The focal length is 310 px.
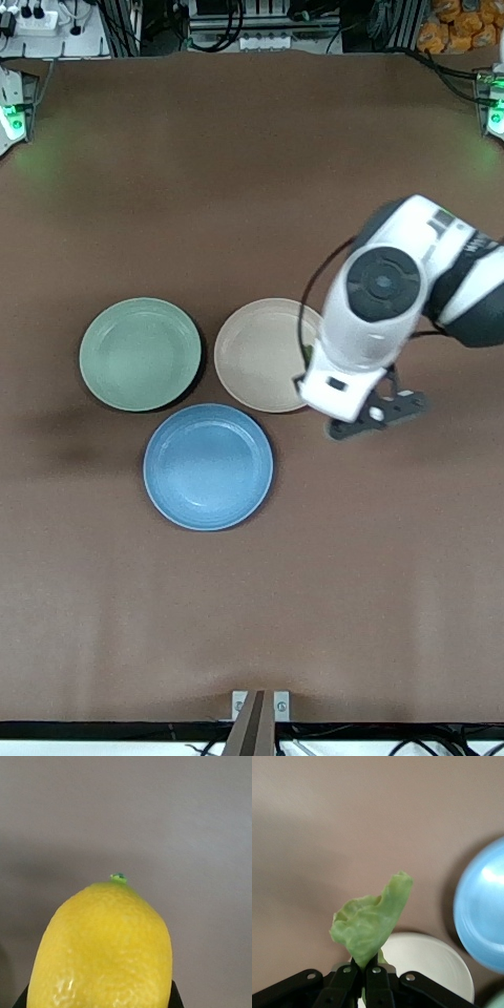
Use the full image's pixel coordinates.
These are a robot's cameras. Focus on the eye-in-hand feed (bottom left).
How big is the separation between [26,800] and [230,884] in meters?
0.238

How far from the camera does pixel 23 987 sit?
36.0 centimetres

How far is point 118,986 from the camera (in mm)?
110

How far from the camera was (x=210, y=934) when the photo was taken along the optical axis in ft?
1.114

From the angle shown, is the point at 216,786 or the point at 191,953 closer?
the point at 216,786

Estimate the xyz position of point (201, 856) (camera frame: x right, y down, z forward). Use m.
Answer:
(0.081, -0.027, 0.329)

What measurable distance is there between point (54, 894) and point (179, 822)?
157 mm

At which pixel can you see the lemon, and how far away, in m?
(100, 980), 0.110 m

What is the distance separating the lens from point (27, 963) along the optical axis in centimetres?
35.6

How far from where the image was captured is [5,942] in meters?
0.353

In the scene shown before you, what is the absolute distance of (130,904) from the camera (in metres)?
0.131

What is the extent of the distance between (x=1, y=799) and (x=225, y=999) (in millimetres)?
335

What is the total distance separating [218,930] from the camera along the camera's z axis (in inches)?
13.33

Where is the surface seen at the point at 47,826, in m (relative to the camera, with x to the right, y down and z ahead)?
(-0.086, -0.061, 0.334)

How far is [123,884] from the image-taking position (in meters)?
0.148

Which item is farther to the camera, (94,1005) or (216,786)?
(216,786)

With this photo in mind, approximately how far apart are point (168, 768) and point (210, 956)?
20.8 cm

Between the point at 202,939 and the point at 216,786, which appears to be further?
the point at 202,939
